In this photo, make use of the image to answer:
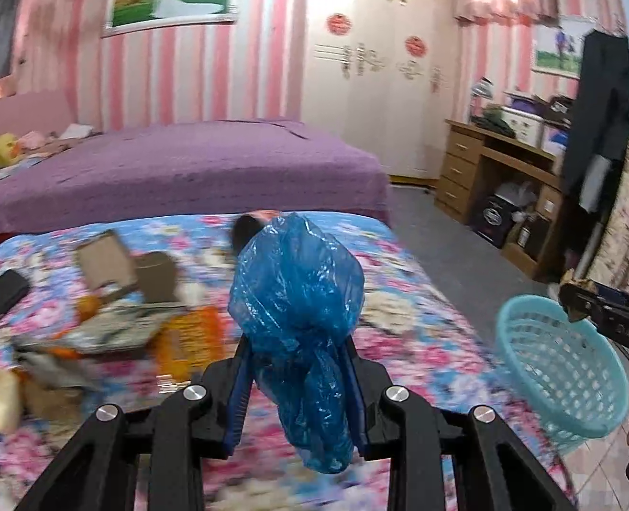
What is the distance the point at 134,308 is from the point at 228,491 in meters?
0.21

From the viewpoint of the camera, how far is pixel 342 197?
1094 millimetres

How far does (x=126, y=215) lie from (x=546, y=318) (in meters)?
1.17

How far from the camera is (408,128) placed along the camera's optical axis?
251.0 cm

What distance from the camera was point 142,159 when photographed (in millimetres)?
975

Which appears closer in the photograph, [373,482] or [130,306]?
[373,482]

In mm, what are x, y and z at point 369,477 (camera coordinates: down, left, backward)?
(154, -41, -161)

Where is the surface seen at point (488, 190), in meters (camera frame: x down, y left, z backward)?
(-0.503, -1.331, -1.939)

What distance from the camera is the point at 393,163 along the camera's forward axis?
2.65m

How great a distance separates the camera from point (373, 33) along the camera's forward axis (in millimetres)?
1982

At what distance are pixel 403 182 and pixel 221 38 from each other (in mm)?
2273

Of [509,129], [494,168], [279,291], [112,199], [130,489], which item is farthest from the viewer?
[494,168]

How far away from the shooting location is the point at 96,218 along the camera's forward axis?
32.90 inches

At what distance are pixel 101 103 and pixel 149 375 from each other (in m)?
3.12

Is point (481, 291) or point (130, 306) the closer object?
point (130, 306)

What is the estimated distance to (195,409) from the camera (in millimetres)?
66

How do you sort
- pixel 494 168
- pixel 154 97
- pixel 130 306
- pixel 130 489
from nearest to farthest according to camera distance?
pixel 130 489, pixel 130 306, pixel 494 168, pixel 154 97

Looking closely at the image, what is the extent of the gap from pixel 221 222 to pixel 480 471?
44.5 cm

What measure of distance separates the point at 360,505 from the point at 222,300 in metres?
0.24

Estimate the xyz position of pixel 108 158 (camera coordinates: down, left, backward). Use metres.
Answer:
(-0.440, 0.897, -1.022)

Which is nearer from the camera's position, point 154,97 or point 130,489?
point 130,489

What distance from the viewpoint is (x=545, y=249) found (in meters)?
1.36

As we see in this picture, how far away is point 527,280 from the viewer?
1.43m
